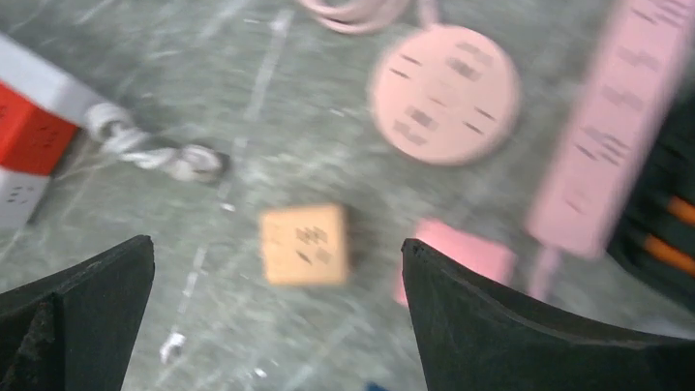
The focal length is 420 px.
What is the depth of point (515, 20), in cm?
32.1
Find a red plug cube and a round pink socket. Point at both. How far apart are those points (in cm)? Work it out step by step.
Red plug cube: at (9, 131), depth ≈ 33.0 cm
Round pink socket: at (445, 92), depth ≈ 30.2 cm
Offset in the image plane ≈ 33.6 cm
Depth offset = 33.0 - 30.2 = 2.8 cm
Straight-line distance = √(offset in the image plane² + depth offset²) = √(33.6² + 2.8²) = 33.7 cm
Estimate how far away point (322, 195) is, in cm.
34.7
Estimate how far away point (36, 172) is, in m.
0.37
